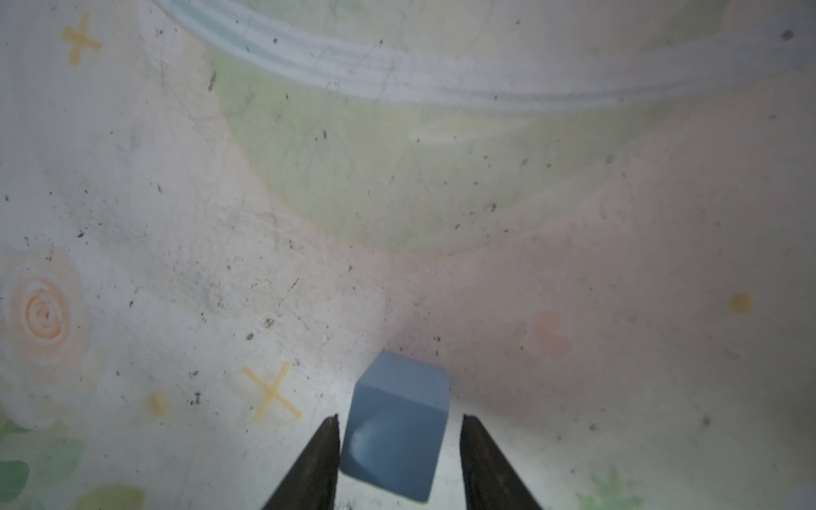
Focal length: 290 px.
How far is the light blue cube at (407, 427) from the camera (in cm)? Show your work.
Actual size ≈ 2.9 cm
Edge pixels: (349, 414), (442, 436)
Size in pixels = √((442 − 349)² + (436 − 414)²) = 96 px
Distance from the camera = focal length × actual size / size in pixels = 290 × 2.9 / 96 = 8.8 cm
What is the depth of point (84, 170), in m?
0.143
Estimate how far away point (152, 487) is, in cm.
14.5
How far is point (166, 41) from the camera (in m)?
0.131
